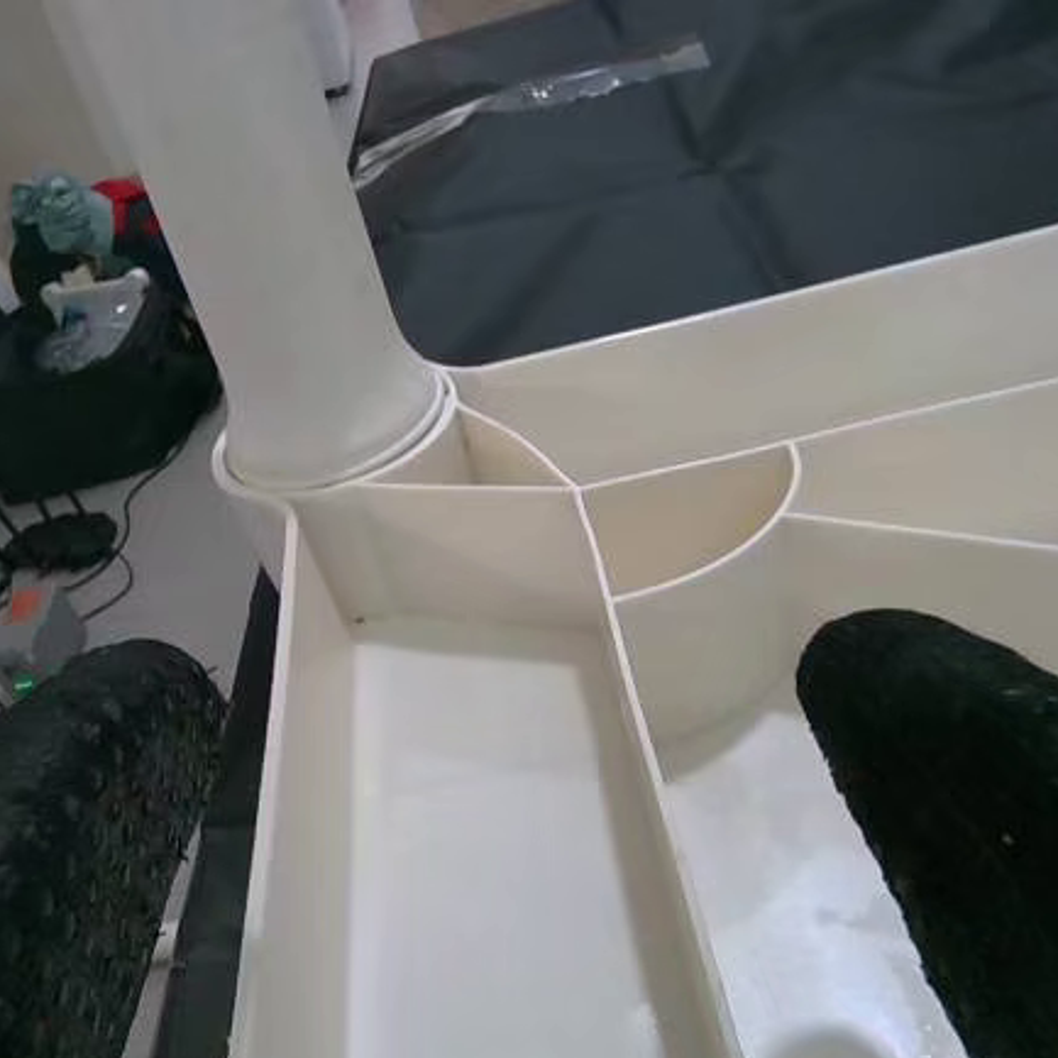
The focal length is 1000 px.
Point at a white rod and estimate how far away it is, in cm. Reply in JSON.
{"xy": [211, 86], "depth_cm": 16.2}
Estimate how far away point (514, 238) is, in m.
0.36
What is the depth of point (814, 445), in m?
0.18
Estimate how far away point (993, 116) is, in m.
0.33
